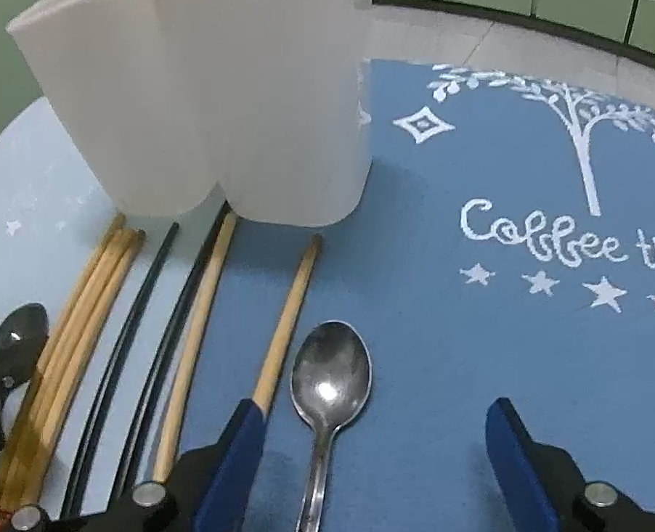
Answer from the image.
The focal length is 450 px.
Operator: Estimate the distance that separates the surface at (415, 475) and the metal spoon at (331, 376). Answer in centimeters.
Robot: 4.4 cm
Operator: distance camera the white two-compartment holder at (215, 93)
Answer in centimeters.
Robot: 14.9 cm
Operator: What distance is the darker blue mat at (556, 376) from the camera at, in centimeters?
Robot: 14.2 cm
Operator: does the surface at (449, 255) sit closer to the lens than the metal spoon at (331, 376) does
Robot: no
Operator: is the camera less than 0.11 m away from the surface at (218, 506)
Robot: yes
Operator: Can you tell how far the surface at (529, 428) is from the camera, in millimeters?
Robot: 133 mm
